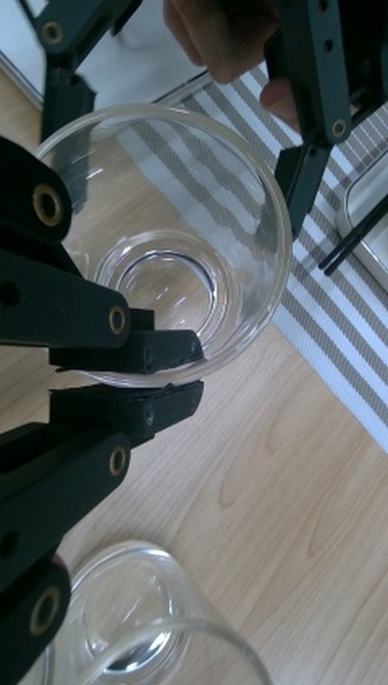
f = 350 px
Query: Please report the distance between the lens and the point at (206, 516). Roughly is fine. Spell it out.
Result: eight inches
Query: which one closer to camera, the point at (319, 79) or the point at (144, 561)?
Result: the point at (319, 79)
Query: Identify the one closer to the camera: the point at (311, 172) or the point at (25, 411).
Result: the point at (311, 172)
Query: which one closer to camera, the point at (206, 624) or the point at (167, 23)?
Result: the point at (206, 624)
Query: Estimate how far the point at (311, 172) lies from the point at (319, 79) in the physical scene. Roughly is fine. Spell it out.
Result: one inch
